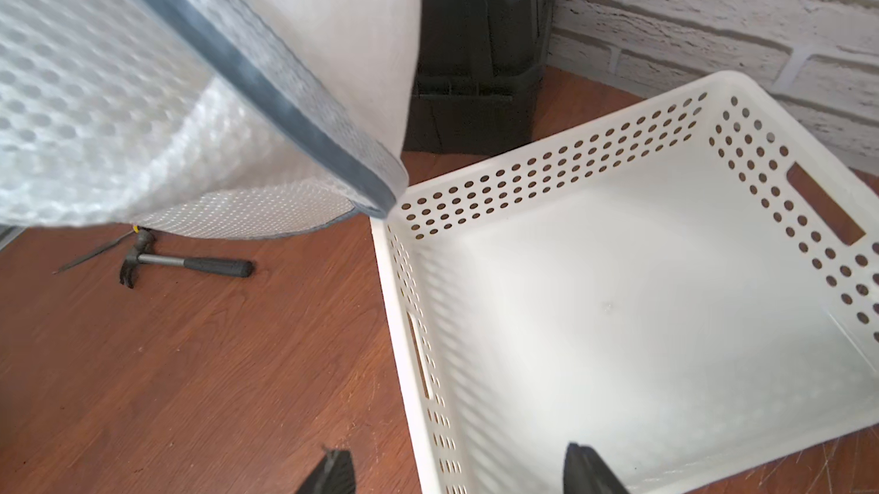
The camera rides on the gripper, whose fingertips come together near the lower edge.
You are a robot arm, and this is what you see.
1. What is the remaining forward travel for the fingers to reach the white perforated basket at 630,302 (cm)?
22.1
2. For the next grasp on the white perforated basket at 630,302, shift left or shift right?
right
